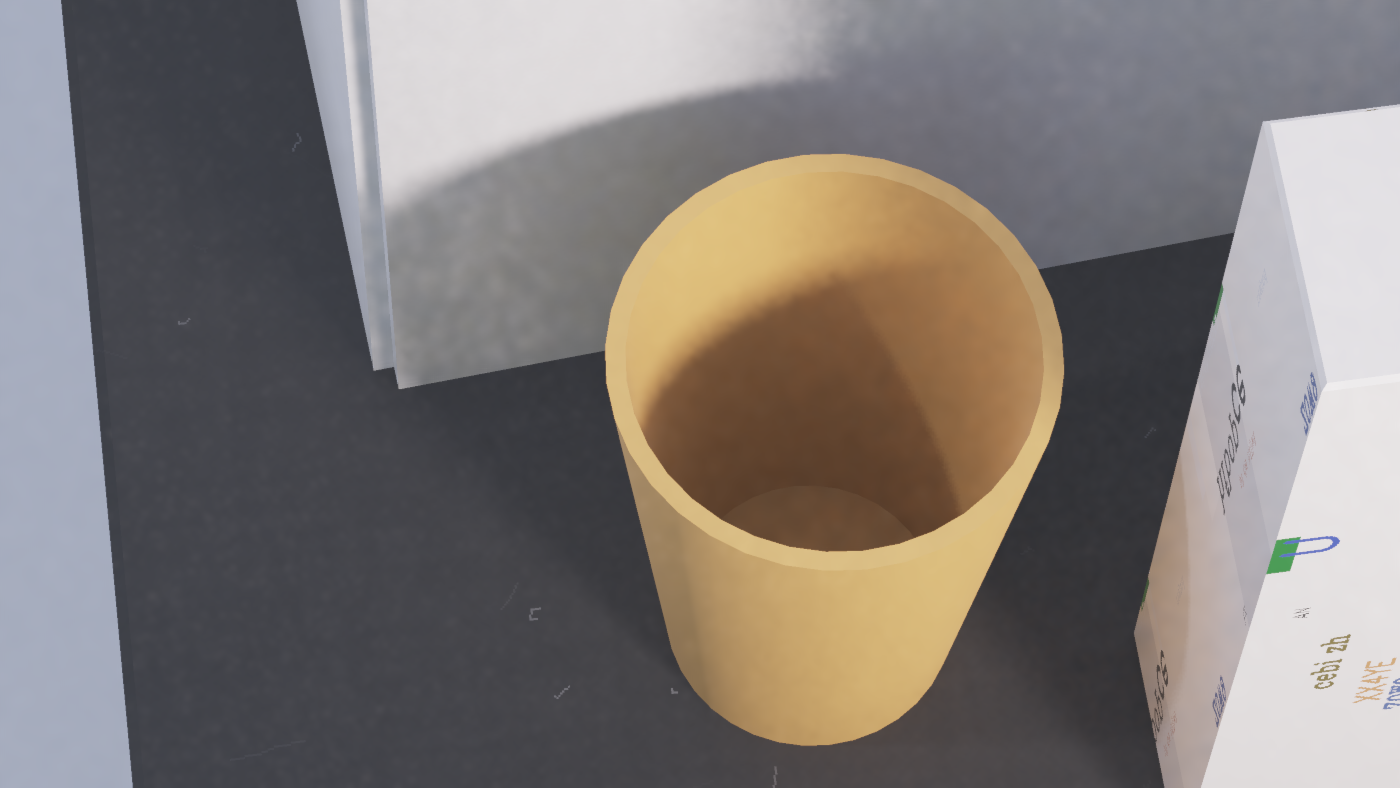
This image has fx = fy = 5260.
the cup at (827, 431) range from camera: 34 in.
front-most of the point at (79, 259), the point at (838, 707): The point at (838, 707).
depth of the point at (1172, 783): 34 in.
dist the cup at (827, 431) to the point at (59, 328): 34 in.
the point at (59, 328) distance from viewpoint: 66 in.
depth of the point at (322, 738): 34 in.
